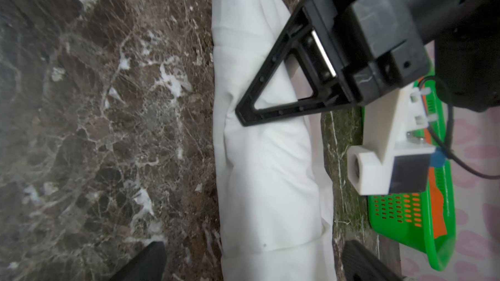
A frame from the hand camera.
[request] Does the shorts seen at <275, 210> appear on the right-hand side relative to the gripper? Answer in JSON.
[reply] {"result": true}
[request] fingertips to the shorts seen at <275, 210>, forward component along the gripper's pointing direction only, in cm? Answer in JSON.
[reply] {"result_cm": 4.3}
